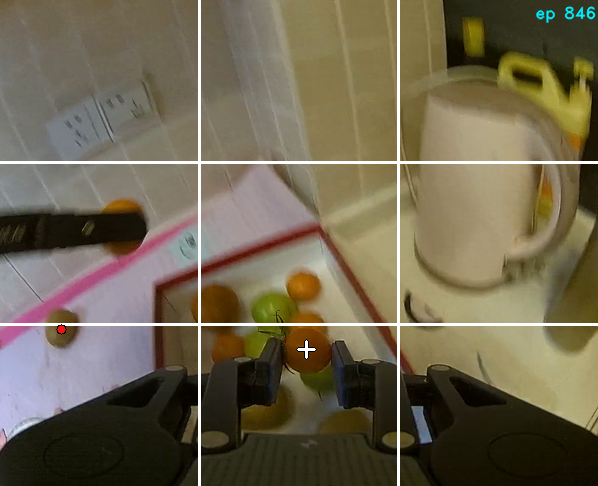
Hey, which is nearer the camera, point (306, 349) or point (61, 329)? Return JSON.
{"value": "point (306, 349)"}
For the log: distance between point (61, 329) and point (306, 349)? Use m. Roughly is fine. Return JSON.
{"value_m": 0.48}
